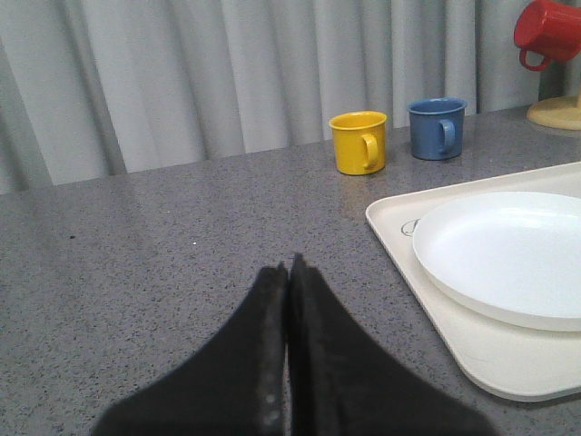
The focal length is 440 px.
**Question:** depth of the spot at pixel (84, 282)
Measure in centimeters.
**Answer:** 44.6 cm.

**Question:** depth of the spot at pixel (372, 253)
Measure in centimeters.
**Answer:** 42.0 cm.

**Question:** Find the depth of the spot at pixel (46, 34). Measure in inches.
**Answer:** 25.5 in.

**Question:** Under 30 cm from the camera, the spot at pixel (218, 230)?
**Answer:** Nope.

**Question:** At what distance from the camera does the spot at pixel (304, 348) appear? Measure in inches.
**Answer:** 3.4 in.

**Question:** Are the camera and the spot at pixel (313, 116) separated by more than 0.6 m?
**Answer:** Yep.

